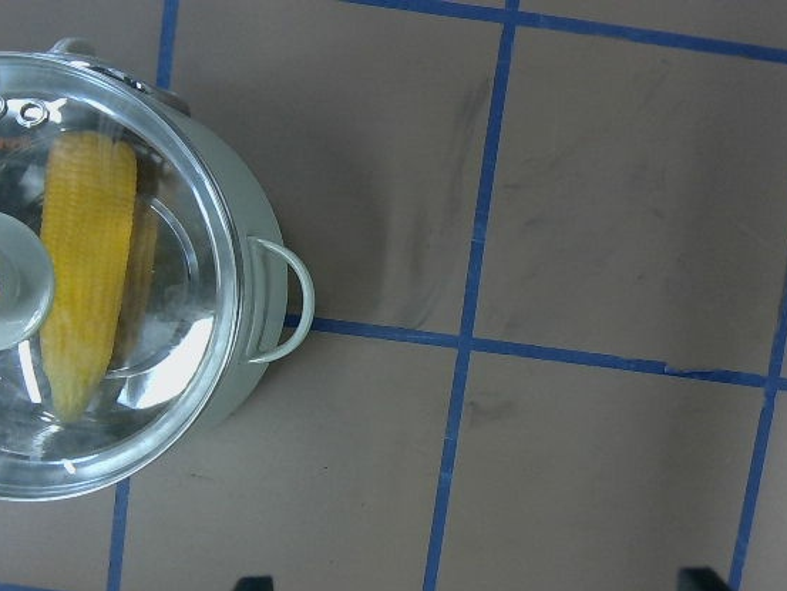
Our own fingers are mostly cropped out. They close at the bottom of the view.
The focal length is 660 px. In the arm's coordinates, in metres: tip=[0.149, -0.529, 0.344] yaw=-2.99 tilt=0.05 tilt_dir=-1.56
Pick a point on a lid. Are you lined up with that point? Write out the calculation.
Lid: at (100, 269)
Going straight down, the gripper lands at: (436, 400)
Error right in the image ≈ -0.200 m
Error up in the image ≈ 0.095 m
Image right, in the arm's axes = (cos(yaw), sin(yaw)) = (cos(-2.99), sin(-2.99)) = (-0.989, -0.151)
Image up, in the arm's axes = (-sin(yaw), cos(yaw)) = (0.151, -0.989)
Move = error right · image right + error up · image up = -0.200 · (-0.989, -0.151) + 0.095 · (0.151, -0.989) = (0.212, -0.064) m
New position = tip + move = (0.149, -0.529) + (0.212, -0.064) = (0.361, -0.593) m
Length of the move = √(0.212² + (-0.064)²) = 0.221 m
Lined up (within 0.02 m)? 0.221 ≥ 0.02, so no
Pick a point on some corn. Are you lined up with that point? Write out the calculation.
Corn: at (91, 174)
Going straight down, the gripper lands at: (436, 400)
Error right in the image ≈ -0.201 m
Error up in the image ≈ 0.151 m
Image right, in the arm's axes = (cos(yaw), sin(yaw)) = (cos(-2.99), sin(-2.99)) = (-0.989, -0.151)
Image up, in the arm's axes = (-sin(yaw), cos(yaw)) = (0.151, -0.989)
Move = error right · image right + error up · image up = -0.201 · (-0.989, -0.151) + 0.151 · (0.151, -0.989) = (0.222, -0.119) m
New position = tip + move = (0.149, -0.529) + (0.222, -0.119) = (0.371, -0.648) m
Length of the move = √(0.222² + (-0.119)²) = 0.252 m
Lined up (within 0.02 m)? 0.252 ≥ 0.02, so no
